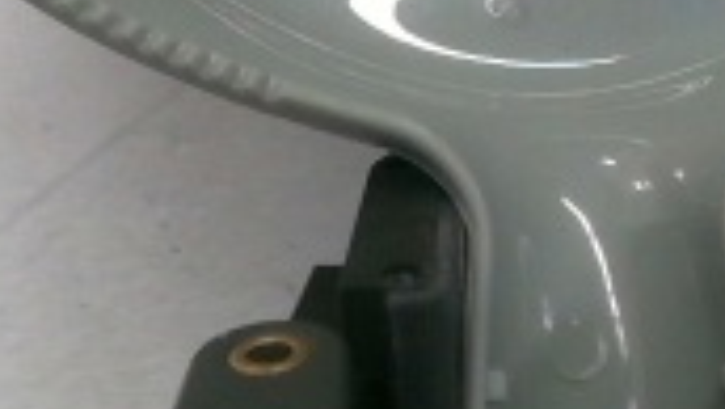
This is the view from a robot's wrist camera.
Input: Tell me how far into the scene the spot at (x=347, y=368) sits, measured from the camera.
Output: 7.7 centimetres
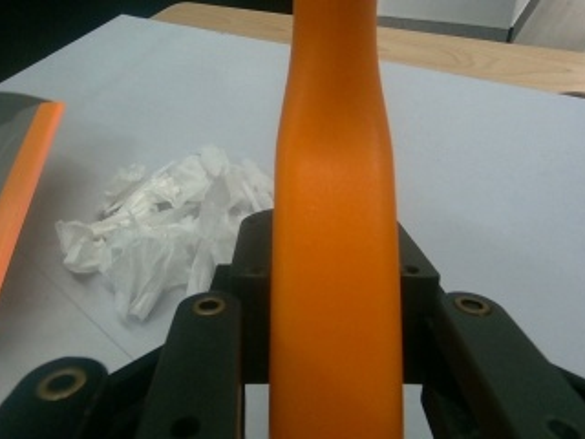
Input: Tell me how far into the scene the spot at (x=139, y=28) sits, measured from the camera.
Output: 48.0 centimetres
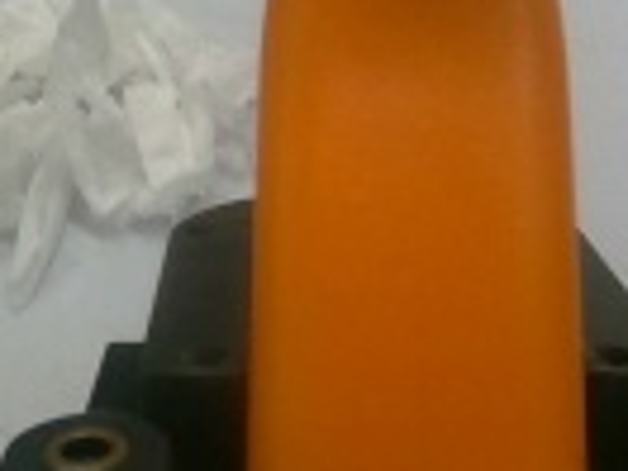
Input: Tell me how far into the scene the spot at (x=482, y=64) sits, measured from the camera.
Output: 7.5 centimetres
